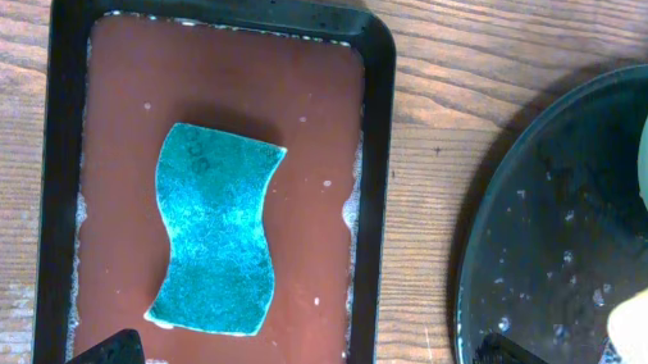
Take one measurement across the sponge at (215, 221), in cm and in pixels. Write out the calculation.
Real size ≈ 11.6 cm
Edges: (206, 332), (223, 131)
Apparent size = √((223 − 206)² + (332 − 131)²) = 202 px
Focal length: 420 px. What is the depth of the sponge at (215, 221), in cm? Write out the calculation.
Distance from the camera = focal length × real size ÷ apparent size = 420 × 11.6 ÷ 202 = 24.1 cm
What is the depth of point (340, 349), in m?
0.284
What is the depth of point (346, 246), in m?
0.282
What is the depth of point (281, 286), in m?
0.273
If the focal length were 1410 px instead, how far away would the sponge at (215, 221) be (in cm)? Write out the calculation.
Distance from the camera = focal length × real size ÷ apparent size = 1410 × 11.6 ÷ 202 = 81.0 cm
